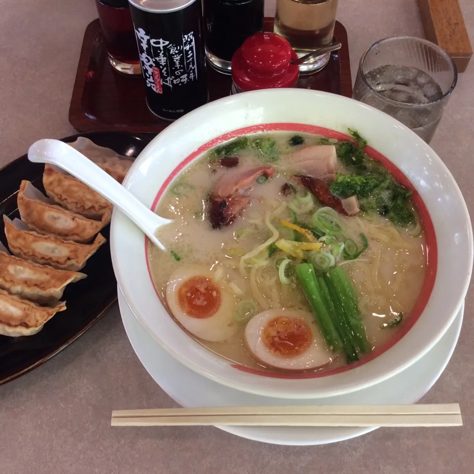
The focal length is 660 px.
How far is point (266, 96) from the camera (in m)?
0.443
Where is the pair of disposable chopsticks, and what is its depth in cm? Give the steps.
Position in the image: (296, 415)
Edges: (113, 418), (459, 415)
Size in pixels = sqrt((459 - 113)**2 + (418 - 415)**2) = 346 px
Real size ~ 19.3 cm
Depth = focal length * real size / size in pixels = 660 * 19.3 / 346 = 36.8 cm
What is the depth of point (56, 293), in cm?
44.6
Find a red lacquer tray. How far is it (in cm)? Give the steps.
Position in the image: (128, 93)
Edges: (71, 98), (349, 69)
Size in pixels = sqrt((349 - 71)**2 + (98 - 69)**2) = 280 px
Real size ~ 23.7 cm
Depth = focal length * real size / size in pixels = 660 * 23.7 / 280 = 55.9 cm
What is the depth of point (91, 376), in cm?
43.5
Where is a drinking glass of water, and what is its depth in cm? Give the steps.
Position in the image: (407, 81)
Edges: (364, 53), (444, 107)
Size in pixels = sqrt((444 - 364)**2 + (107 - 53)**2) = 97 px
Real size ~ 7.6 cm
Depth = focal length * real size / size in pixels = 660 * 7.6 / 97 = 51.7 cm
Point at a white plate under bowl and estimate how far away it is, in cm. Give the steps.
Position in the image: (295, 436)
Edges: (149, 374), (426, 391)
Size in pixels = sqrt((426 - 149)**2 + (391 - 374)**2) = 278 px
Real size ~ 16.5 cm
Depth = focal length * real size / size in pixels = 660 * 16.5 / 278 = 39.2 cm
